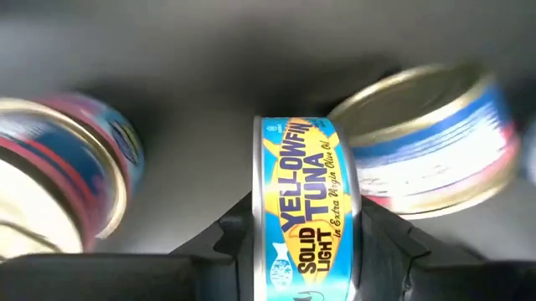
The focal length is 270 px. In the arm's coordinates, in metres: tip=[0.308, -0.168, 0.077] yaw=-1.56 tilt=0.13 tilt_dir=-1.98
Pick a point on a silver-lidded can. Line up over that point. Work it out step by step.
Silver-lidded can: at (306, 200)
Where the gripper would land: (295, 200)
Offset right in the picture ≈ -0.003 m
Offset up in the picture ≈ 0.017 m
Picture right, in the arm's axes = (cos(yaw), sin(yaw)) = (cos(-1.56), sin(-1.56)) = (0.011, -1.000)
Picture up, in the arm's axes = (-sin(yaw), cos(yaw)) = (1.000, 0.011)
Move = offset right · picture right + offset up · picture up = -0.003 · (0.011, -1.000) + 0.017 · (1.000, 0.011) = (0.017, 0.003) m
New position = tip + move = (0.308, -0.168) + (0.017, 0.003) = (0.325, -0.165) m
Distance to move = √(0.017² + 0.003²) = 0.017 m
Lined up already (within 0.02 m)? 0.017 < 0.02, so yes
